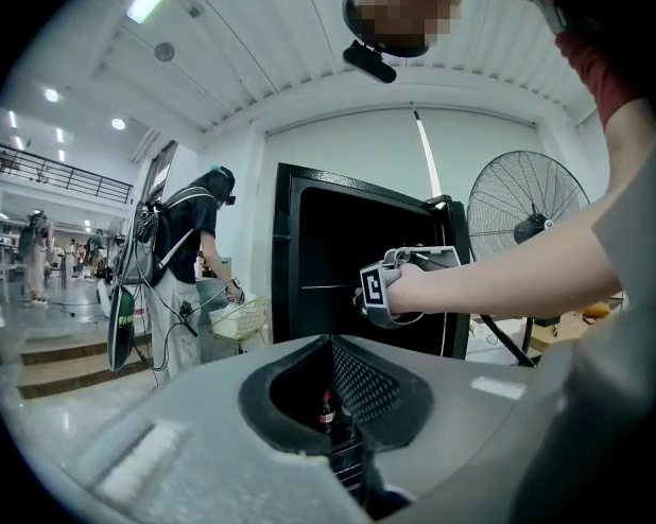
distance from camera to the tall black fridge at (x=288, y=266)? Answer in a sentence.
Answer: The tall black fridge at (x=288, y=266) is at a depth of 19.1 cm.
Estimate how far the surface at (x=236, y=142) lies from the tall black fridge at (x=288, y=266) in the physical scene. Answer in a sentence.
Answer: In the real scene, the tall black fridge at (x=288, y=266) and the surface at (x=236, y=142) are separated by 219.3 cm, point to point.
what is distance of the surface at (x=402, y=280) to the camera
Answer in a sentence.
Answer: The range from the camera to the surface at (x=402, y=280) is 18.9 cm.
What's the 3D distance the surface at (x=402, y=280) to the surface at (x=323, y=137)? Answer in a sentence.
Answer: Measured in 3D, the distance from the surface at (x=402, y=280) to the surface at (x=323, y=137) is 177.9 cm.
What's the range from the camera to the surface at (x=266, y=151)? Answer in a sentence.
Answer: The range from the camera to the surface at (x=266, y=151) is 156.3 cm.
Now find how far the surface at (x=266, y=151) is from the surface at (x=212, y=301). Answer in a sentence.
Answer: The distance separating the surface at (x=212, y=301) and the surface at (x=266, y=151) is roughly 168.7 cm.
